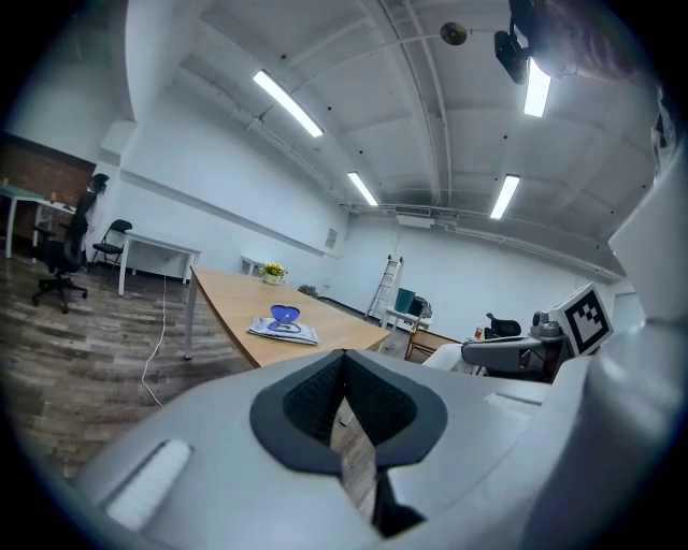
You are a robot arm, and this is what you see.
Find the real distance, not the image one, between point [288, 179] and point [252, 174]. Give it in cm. The Euclidean distance from point [288, 179] to point [252, 174] measures 85.9 cm.
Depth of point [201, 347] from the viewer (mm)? From where the picture was taken, point [201, 347] is about 1096 mm away.
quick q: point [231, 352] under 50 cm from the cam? No
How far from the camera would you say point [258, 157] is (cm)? The depth of point [258, 157] is 255.1 cm.
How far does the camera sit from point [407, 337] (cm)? Point [407, 337] is at a depth of 329.7 cm.
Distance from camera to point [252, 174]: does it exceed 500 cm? No
